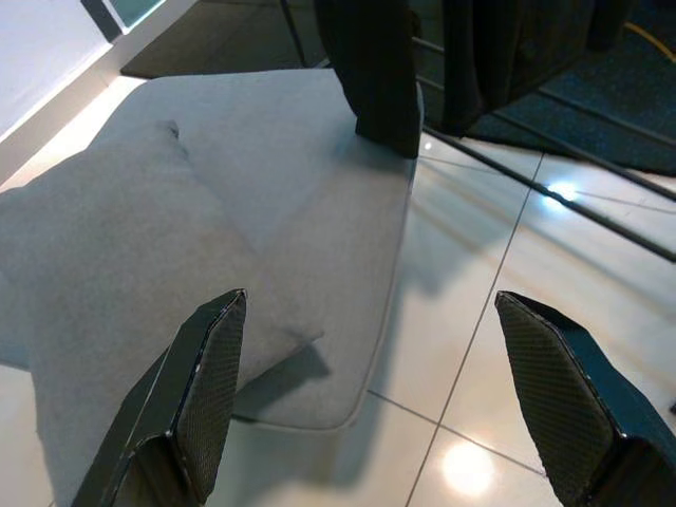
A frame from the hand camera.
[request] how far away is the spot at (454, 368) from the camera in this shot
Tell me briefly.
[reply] It's 745 millimetres away.
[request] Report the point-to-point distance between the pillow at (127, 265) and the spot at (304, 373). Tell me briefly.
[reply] Close to 196 millimetres.
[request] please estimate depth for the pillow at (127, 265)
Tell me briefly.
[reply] Roughly 391 millimetres from the viewpoint.
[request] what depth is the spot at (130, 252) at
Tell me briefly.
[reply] 398 millimetres or so.
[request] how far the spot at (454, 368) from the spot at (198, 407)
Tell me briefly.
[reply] Roughly 732 millimetres in a straight line.
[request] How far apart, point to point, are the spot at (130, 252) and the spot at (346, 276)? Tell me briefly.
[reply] Around 220 millimetres, point to point.
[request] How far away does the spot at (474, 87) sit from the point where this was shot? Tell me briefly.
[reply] 477 millimetres.
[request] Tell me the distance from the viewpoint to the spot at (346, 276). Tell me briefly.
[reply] 479 millimetres from the camera.
